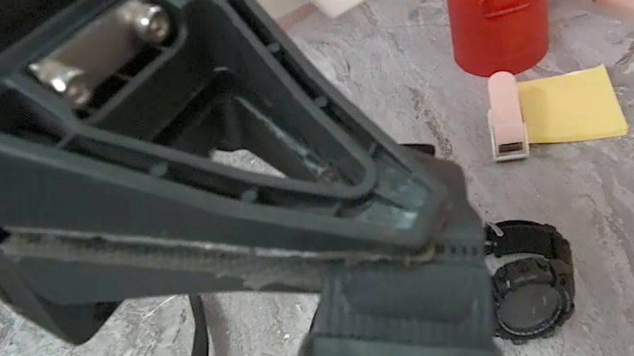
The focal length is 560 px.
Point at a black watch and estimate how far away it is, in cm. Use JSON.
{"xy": [536, 288], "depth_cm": 32.8}
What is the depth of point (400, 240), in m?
0.098
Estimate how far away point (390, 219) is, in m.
0.101
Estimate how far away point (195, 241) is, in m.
0.103
